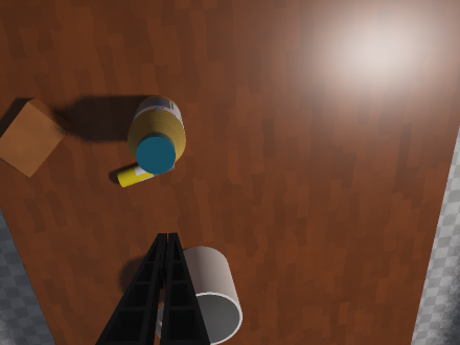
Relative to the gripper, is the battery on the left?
Yes
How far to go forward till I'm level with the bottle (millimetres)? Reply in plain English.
Something like 121 mm.
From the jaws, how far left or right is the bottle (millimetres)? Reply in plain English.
For the bottle: 15 mm left.
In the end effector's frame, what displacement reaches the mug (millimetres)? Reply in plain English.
You'd move 38 mm right, 149 mm down and 187 mm forward.
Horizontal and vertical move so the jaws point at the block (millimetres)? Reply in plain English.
The move is 153 mm left and 16 mm up.
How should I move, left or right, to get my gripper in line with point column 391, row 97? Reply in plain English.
For point column 391, row 97, it's right.
